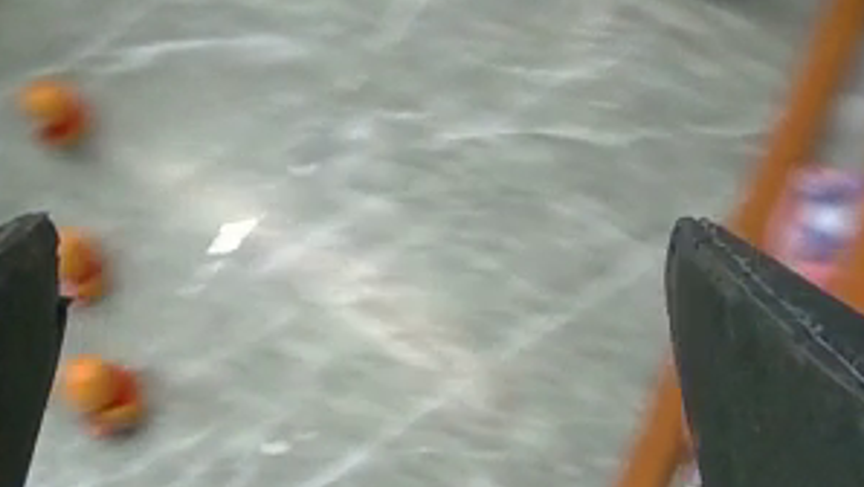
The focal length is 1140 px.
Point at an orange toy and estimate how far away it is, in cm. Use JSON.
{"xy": [105, 392], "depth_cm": 53.5}
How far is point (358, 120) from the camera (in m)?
0.61
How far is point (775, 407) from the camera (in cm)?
10.4
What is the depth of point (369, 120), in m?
0.61
